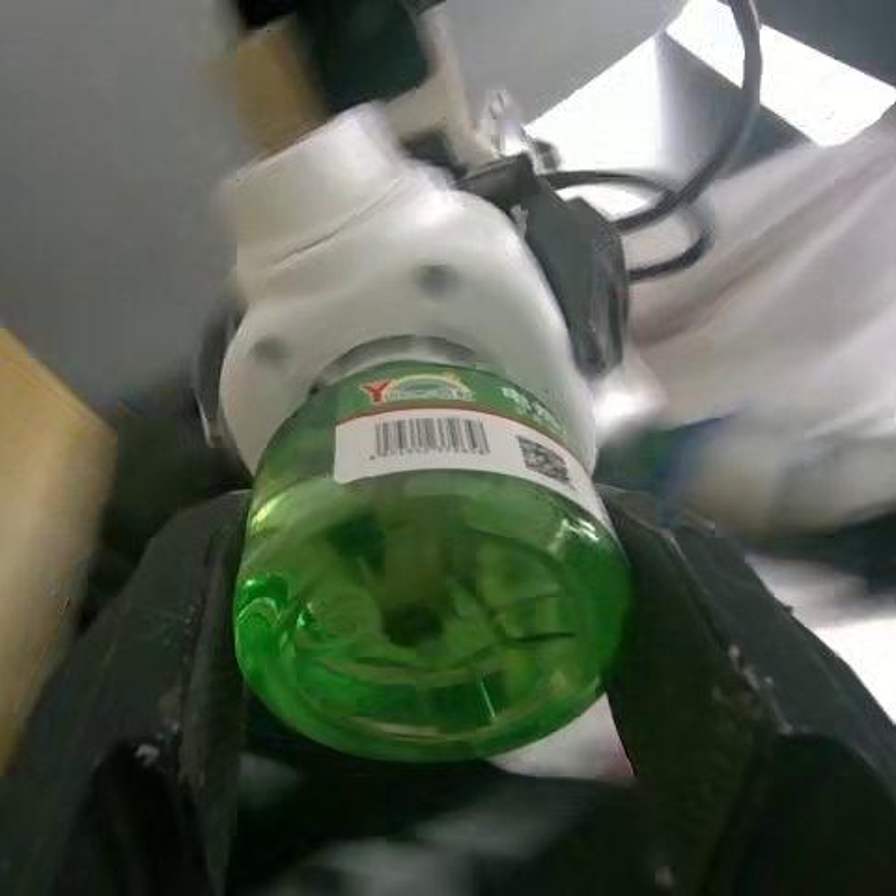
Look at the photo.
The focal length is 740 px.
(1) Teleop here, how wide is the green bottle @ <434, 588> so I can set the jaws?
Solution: 1.5 inches
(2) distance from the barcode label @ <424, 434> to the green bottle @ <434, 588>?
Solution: 0.6 inches
